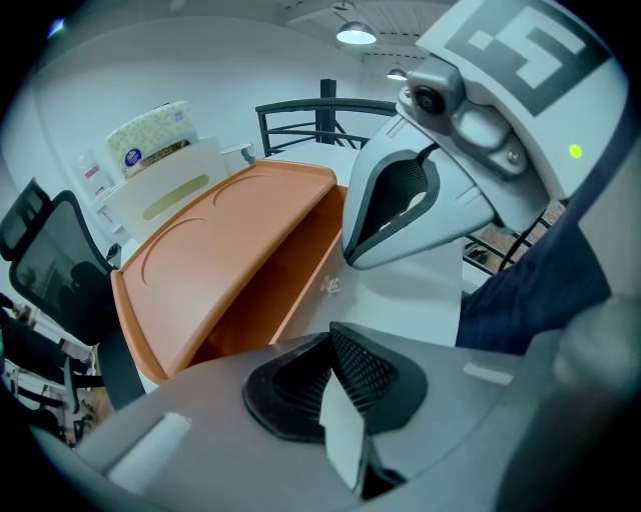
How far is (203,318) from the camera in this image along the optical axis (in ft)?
0.259

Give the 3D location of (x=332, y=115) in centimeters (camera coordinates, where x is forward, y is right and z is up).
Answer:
(159.7, 11.3, 184.8)

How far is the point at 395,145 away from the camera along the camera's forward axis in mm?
86

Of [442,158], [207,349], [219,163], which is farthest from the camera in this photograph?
[219,163]

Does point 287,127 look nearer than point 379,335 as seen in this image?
No

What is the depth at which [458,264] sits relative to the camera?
7.37 inches

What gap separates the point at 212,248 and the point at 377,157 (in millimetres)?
152

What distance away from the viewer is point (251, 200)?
0.517ft

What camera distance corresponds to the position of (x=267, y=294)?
154 mm

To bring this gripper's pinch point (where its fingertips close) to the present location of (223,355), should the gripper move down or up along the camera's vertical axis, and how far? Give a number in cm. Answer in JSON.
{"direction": "down", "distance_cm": 4.8}

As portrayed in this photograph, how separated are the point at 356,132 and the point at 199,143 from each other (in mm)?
2938

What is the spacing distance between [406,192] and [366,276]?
0.336 ft

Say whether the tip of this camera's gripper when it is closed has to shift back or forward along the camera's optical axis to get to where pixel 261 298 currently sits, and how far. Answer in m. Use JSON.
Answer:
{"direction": "forward", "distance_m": 0.040}

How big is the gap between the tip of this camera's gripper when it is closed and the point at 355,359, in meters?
0.038

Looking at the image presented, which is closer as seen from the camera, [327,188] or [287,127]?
[327,188]

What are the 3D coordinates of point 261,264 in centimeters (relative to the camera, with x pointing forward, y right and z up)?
(11.5, -4.9, -0.9)

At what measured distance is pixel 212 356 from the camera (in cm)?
11.8

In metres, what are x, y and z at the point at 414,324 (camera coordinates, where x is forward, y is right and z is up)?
(0.140, 0.097, -0.076)

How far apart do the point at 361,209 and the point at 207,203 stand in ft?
0.586

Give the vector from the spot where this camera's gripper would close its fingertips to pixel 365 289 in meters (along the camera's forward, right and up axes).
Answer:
(0.055, 0.039, 0.013)

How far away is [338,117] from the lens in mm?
2004

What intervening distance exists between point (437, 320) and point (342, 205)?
19.1 cm

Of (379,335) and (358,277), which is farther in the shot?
(358,277)

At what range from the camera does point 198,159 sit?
18.3cm

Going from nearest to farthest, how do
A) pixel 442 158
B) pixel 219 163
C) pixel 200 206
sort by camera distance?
pixel 442 158
pixel 200 206
pixel 219 163

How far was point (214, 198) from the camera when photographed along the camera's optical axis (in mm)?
161

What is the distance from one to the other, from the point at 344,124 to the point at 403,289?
2.982 m
